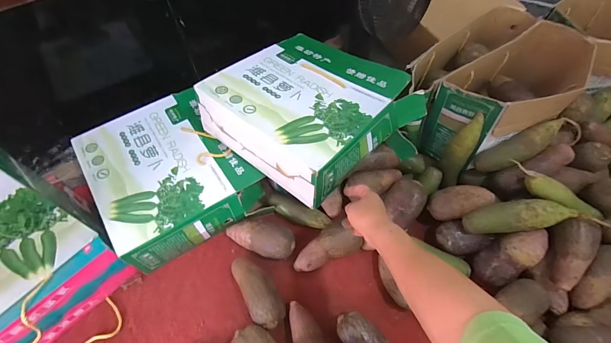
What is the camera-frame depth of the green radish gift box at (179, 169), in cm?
78.6
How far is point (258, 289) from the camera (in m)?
0.646
